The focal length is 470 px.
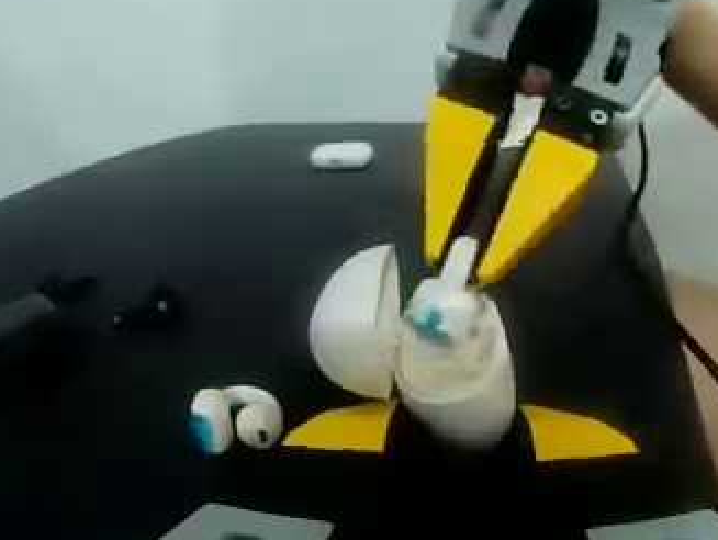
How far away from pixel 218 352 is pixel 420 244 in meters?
0.129

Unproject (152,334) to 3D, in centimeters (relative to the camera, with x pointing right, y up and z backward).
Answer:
(-9.1, -3.1, -18.9)

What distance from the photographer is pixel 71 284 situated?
0.232 m

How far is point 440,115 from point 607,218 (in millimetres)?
191

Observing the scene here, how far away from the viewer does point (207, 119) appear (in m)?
0.819

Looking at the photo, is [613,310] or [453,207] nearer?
[453,207]

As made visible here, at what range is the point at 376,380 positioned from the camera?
10.7cm

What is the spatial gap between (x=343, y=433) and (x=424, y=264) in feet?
0.462

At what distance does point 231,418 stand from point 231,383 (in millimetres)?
30

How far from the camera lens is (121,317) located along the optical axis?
0.195m

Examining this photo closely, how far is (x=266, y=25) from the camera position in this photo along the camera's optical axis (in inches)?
28.92

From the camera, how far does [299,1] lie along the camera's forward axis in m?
0.692

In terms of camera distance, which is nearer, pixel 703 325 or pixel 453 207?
pixel 453 207

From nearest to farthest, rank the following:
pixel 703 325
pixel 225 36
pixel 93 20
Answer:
pixel 703 325
pixel 93 20
pixel 225 36

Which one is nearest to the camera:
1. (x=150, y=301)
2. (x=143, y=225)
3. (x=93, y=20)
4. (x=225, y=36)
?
(x=150, y=301)

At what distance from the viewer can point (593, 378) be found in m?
0.136

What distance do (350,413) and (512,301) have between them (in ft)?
0.351

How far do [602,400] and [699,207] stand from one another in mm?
664

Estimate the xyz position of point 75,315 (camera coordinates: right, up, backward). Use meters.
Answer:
(-0.146, -0.029, -0.205)

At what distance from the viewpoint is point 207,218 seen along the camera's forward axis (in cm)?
32.6

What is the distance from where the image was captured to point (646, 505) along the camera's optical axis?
62mm

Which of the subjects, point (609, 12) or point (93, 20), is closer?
point (609, 12)

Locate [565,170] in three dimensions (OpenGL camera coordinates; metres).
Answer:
(0.054, 0.026, -0.112)
